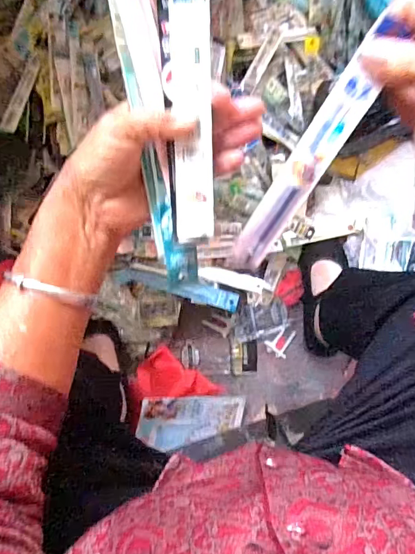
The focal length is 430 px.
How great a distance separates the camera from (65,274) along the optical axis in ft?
0.911

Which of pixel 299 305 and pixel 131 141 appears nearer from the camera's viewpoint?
pixel 131 141

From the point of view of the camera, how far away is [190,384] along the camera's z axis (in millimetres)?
684

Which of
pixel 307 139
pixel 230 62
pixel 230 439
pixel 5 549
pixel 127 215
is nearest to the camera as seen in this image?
pixel 5 549

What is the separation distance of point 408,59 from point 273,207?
115 mm

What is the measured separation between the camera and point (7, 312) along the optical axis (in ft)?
0.879

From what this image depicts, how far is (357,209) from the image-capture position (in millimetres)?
747

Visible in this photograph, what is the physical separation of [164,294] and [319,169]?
45.8 centimetres

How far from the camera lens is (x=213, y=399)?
2.300ft

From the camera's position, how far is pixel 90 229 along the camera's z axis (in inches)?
11.20

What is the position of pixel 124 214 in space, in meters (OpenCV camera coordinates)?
(-0.056, -0.043, 0.294)

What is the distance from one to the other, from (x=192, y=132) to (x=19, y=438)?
8.56 inches

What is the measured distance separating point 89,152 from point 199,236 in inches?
3.45

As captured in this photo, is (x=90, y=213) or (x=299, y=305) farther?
(x=299, y=305)

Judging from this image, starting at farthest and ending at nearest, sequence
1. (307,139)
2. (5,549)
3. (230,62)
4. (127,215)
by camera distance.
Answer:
(230,62) → (127,215) → (307,139) → (5,549)

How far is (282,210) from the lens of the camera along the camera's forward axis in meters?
0.294

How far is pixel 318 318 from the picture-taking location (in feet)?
2.244

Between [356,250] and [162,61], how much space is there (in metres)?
0.575

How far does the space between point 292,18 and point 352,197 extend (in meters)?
0.351

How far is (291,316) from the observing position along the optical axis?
29.97 inches

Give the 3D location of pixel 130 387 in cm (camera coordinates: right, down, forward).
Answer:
(-12.2, 17.5, 68.1)

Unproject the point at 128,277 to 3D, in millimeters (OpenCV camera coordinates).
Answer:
(-131, 1, 717)

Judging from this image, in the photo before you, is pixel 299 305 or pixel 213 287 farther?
pixel 299 305
